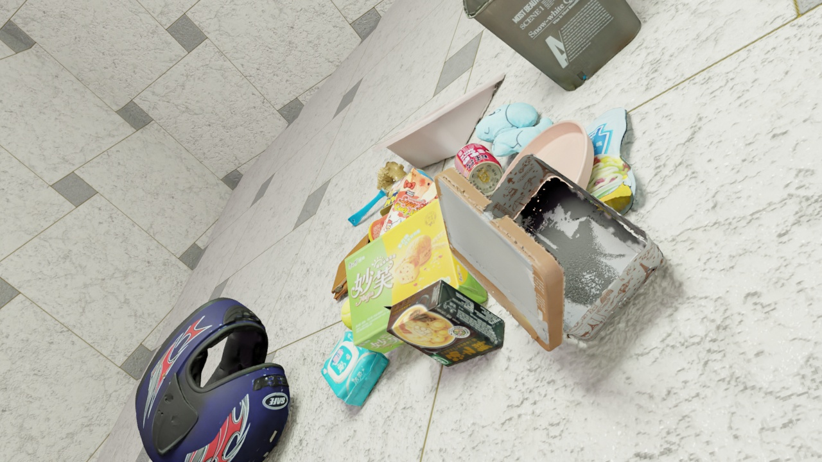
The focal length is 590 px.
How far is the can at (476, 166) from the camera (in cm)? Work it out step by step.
Edge pixels: (459, 149), (498, 183)
True size parallel to the image plane ~ 8.6 cm
Size in the image = sqrt((498 - 459)**2 + (183 - 149)**2) = 52 px
Depth = focal length * true size / size in the image = 590 * 8.6 / 52 = 97.6 cm
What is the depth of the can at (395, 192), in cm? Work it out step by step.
Edge pixels: (379, 212), (430, 175)
True size parallel to the image plane ~ 12.5 cm
Size in the image = sqrt((430 - 379)**2 + (212 - 175)**2) = 63 px
Depth = focal length * true size / size in the image = 590 * 12.5 / 63 = 117.1 cm
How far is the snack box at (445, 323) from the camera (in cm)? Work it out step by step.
Edge pixels: (386, 307), (502, 345)
True size parallel to the image plane ~ 16.0 cm
Size in the image = sqrt((502 - 386)**2 + (345 - 307)**2) = 122 px
Depth = focal length * true size / size in the image = 590 * 16.0 / 122 = 77.4 cm
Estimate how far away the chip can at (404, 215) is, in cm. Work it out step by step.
Edge pixels: (369, 229), (435, 184)
True size parallel to the image plane ~ 14.6 cm
Size in the image = sqrt((435 - 369)**2 + (229 - 184)**2) = 80 px
Depth = focal length * true size / size in the image = 590 * 14.6 / 80 = 107.7 cm
